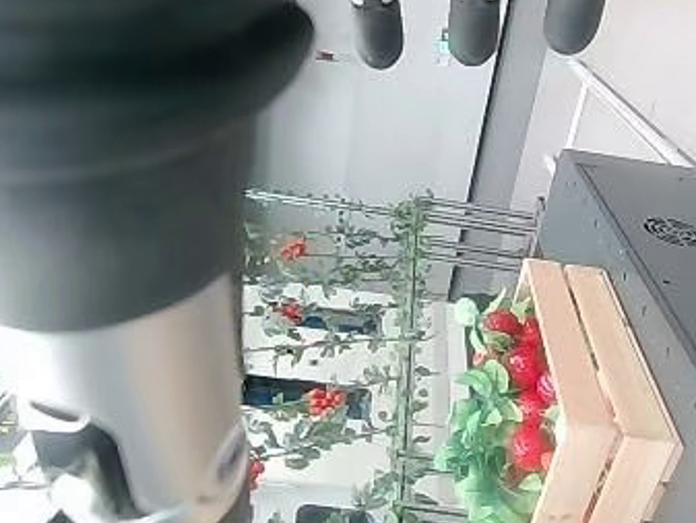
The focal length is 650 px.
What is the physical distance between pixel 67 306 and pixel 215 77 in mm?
25

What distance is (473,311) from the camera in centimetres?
103.1

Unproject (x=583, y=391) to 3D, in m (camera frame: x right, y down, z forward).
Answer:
(0.275, 0.150, 0.768)

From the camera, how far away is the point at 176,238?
6.1 centimetres

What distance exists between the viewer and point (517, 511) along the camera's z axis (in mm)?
892

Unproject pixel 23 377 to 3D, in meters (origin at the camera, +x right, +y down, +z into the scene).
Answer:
(-0.031, 0.011, 0.067)

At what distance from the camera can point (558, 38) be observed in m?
0.215

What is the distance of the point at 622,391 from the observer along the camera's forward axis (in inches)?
30.26

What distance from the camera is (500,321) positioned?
1.012 metres

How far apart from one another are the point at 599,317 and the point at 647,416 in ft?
0.637

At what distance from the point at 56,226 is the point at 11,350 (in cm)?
1.6

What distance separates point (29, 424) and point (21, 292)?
0.018 m

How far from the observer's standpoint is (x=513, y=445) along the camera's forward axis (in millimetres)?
928

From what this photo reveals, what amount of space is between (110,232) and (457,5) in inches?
6.80

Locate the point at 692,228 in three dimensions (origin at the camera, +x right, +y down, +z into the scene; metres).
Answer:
(0.563, -0.055, 1.046)

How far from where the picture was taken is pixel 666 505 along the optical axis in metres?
0.711

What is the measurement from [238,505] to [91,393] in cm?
2.6

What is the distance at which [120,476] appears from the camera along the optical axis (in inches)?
2.86
